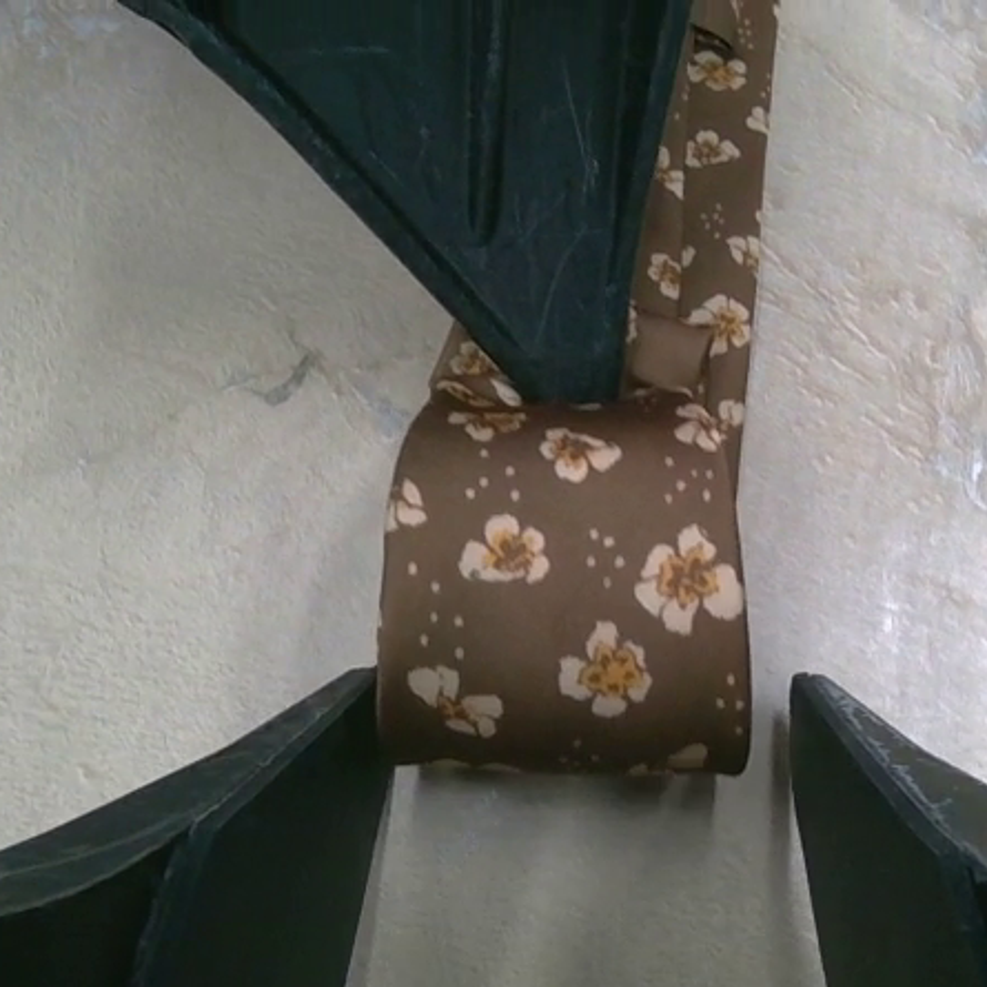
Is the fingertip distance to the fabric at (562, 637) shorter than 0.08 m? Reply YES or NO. YES
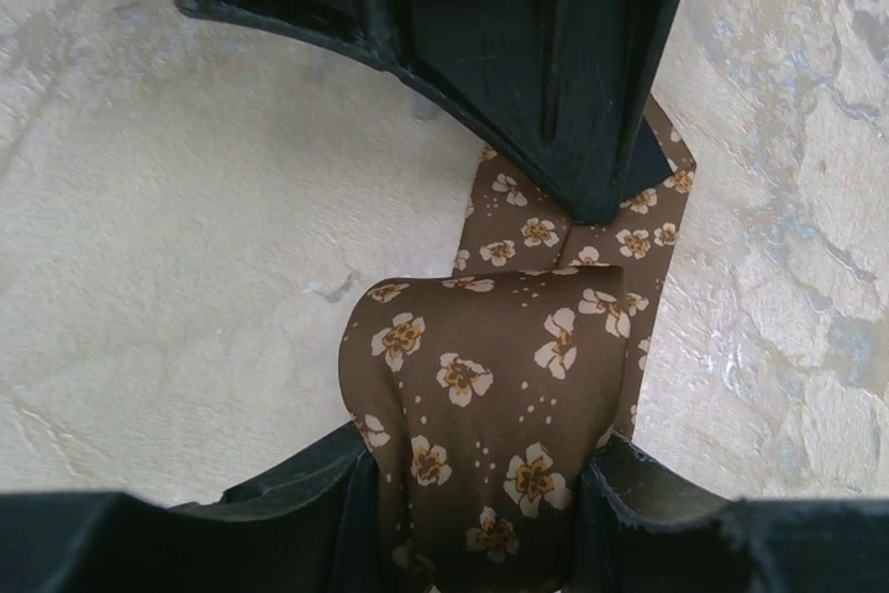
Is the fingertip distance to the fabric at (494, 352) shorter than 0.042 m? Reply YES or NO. NO
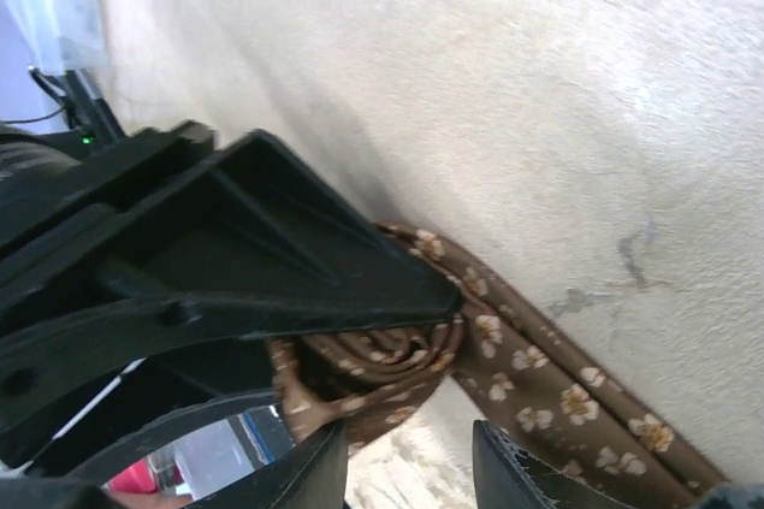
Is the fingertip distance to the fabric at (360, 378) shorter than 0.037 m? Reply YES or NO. YES
